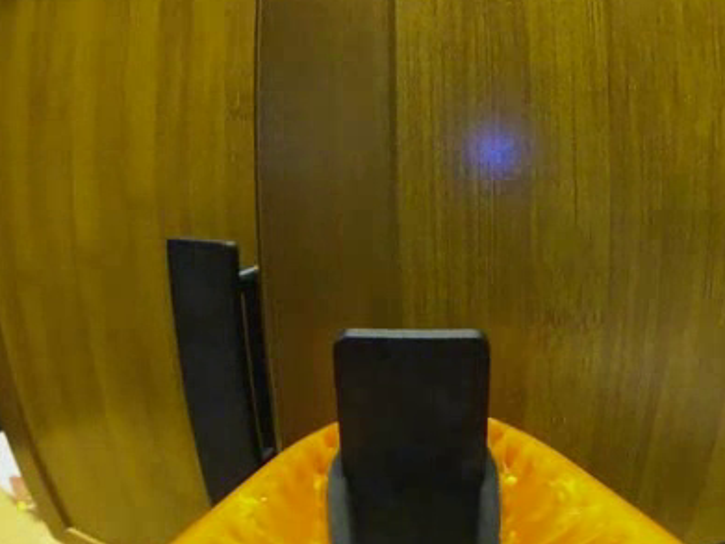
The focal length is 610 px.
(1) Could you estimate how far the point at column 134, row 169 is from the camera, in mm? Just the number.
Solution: 265
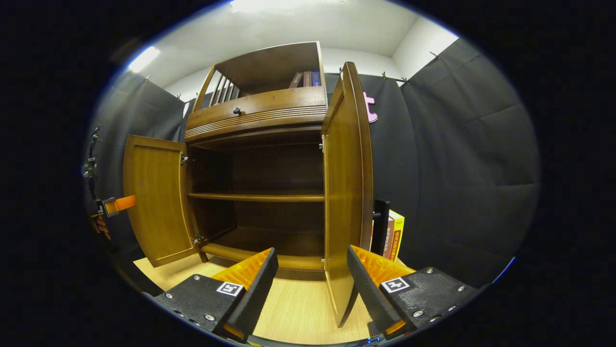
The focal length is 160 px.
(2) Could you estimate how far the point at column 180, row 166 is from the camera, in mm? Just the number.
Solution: 467
